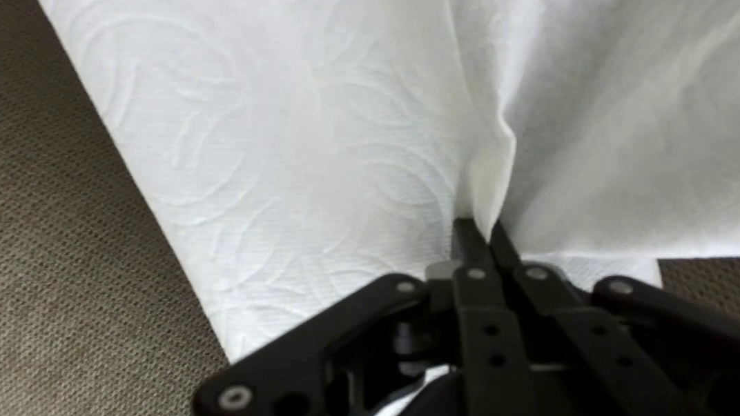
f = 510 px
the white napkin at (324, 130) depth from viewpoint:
7 inches
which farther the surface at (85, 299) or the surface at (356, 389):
The surface at (85, 299)
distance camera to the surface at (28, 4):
12 inches
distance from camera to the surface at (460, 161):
7 inches
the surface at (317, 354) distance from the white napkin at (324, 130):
4 inches
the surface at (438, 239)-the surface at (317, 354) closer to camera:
The surface at (317, 354)
